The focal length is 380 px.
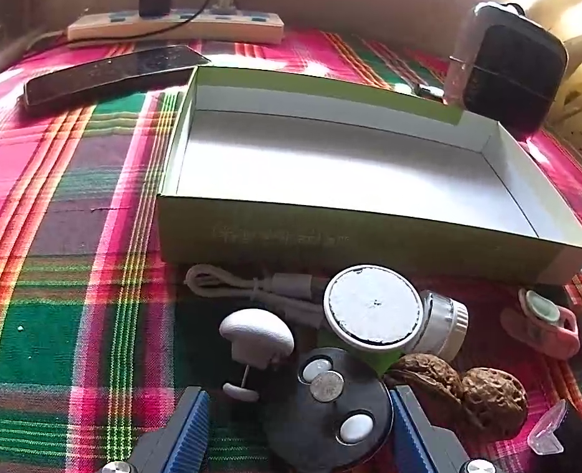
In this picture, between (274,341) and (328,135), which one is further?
(328,135)

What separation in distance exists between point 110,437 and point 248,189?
0.14 m

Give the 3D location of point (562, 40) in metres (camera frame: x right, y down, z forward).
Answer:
(0.449, -0.357, 0.471)

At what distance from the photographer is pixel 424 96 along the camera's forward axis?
1.262 ft

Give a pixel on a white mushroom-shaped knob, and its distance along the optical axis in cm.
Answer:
(256, 335), 12.0 cm

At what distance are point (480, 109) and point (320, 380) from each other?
338mm

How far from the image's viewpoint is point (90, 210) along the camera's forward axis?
0.18 meters

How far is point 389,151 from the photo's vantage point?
0.26 m

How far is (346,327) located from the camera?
11.7 cm

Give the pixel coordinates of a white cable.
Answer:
(236, 288)

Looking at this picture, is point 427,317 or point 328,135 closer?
point 427,317

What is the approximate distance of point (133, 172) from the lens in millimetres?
202

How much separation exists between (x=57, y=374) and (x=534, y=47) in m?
0.43

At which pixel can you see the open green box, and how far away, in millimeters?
[348, 242], 159 millimeters

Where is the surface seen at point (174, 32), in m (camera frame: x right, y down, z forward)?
(-0.132, -0.240, 0.385)

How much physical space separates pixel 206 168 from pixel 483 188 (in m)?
0.19

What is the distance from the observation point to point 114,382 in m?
0.12

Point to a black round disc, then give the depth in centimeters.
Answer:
(329, 416), 10.3 centimeters

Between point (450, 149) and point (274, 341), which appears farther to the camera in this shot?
point (450, 149)

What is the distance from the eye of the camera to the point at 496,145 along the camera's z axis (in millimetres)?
282

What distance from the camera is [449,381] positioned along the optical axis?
0.382 feet
